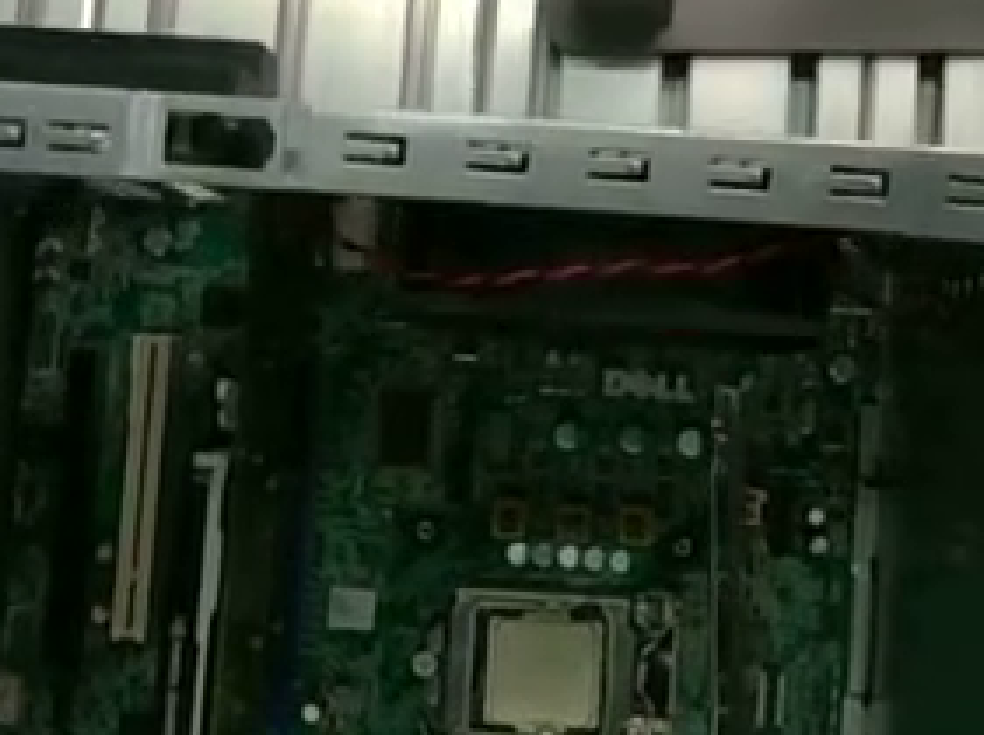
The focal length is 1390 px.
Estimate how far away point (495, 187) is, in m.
0.252
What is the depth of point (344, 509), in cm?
40.3
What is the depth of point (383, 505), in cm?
40.3
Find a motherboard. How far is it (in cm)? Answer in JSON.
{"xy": [376, 659], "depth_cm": 40.1}
